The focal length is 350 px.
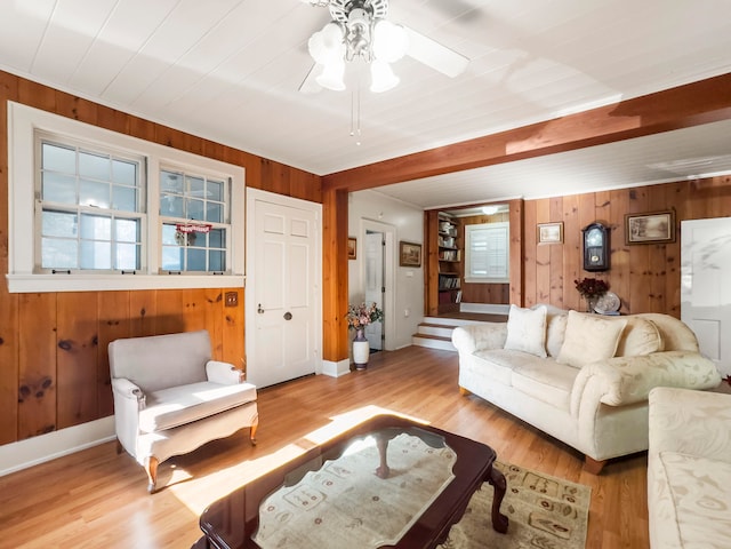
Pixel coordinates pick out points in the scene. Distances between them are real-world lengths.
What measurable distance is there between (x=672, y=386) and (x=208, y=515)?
2601mm

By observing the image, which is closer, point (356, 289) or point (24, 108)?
point (24, 108)

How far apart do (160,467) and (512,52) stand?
3.26 metres

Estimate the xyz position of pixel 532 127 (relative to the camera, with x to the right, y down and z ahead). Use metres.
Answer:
(1.33, -1.17, 2.75)

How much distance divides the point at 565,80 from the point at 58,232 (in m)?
3.55

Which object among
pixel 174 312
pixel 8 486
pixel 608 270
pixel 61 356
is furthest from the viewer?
pixel 608 270

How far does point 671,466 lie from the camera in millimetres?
1354

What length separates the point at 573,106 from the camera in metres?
2.51

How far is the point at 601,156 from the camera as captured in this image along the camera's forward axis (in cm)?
355

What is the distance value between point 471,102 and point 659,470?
2.32 meters

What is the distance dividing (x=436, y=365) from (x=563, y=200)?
3.09 meters

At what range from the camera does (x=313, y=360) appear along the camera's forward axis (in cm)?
422

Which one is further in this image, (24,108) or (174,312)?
(174,312)

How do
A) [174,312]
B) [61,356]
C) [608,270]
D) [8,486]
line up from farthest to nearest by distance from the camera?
1. [608,270]
2. [174,312]
3. [61,356]
4. [8,486]

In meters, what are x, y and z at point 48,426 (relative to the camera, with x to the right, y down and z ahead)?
(-2.11, 1.01, 2.30)

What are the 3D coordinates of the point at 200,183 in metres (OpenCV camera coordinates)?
(-1.53, -0.84, 3.20)

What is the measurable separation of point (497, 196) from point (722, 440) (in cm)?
447

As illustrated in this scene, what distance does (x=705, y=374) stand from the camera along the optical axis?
219 cm

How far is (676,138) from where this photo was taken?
10.2ft

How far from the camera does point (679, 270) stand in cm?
432

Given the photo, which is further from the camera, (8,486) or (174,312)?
(174,312)

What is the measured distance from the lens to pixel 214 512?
121cm

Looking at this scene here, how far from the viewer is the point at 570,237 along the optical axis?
5.09 meters
